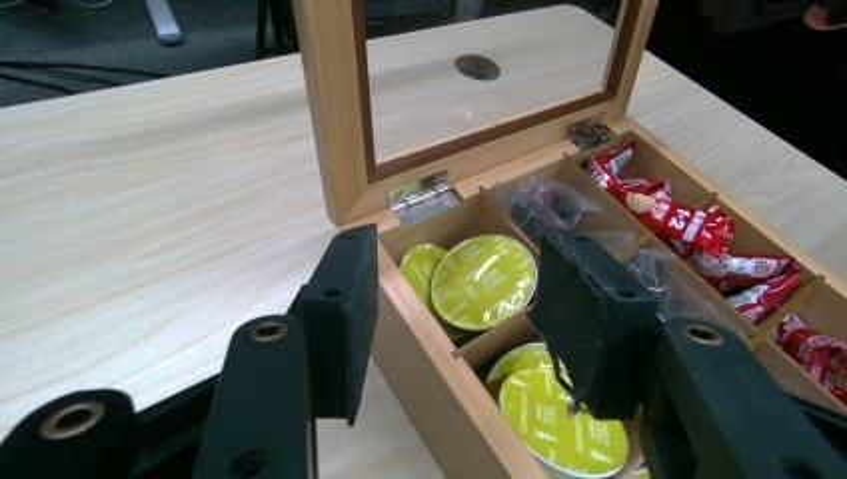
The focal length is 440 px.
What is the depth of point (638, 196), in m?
0.24
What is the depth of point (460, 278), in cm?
21.7
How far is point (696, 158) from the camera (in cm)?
41.8
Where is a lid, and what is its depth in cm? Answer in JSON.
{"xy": [406, 118], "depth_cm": 23.6}
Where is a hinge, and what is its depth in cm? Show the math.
Location: (422, 198)
Edges: (416, 180), (430, 215)
Size in pixels = sqrt((430 - 416)**2 + (215 - 180)**2) = 38 px
Real size ~ 2.0 cm
Depth = focal length * real size / size in pixels = 440 * 2.0 / 38 = 23.2 cm
